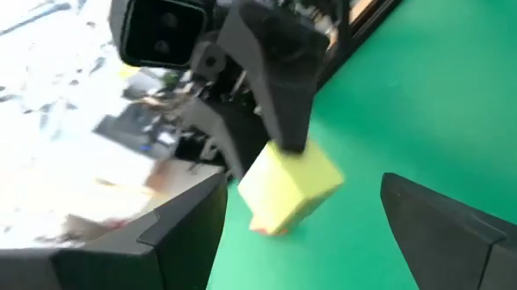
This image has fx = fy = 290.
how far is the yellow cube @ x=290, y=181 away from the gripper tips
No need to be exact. ~1 in.
